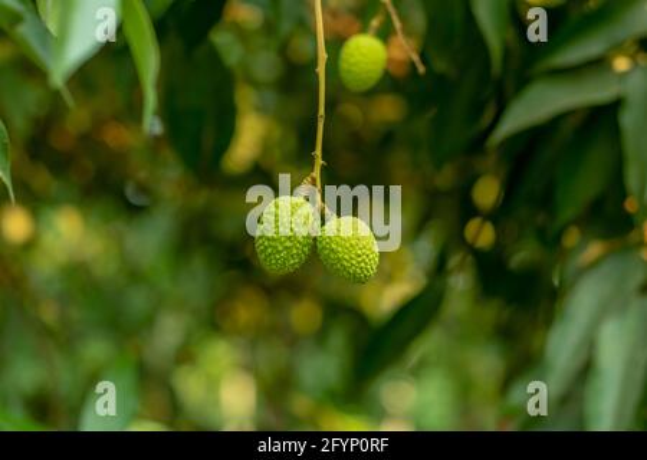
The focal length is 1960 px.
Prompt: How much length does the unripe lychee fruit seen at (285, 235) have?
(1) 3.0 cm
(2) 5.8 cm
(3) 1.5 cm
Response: 1

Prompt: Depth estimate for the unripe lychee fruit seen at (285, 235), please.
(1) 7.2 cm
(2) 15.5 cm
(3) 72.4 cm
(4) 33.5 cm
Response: 3

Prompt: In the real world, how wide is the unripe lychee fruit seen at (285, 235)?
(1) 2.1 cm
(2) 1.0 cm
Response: 1

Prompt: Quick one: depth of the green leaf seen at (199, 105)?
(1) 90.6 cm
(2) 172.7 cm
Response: 1

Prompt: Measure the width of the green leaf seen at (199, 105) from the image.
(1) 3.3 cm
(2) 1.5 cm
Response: 1

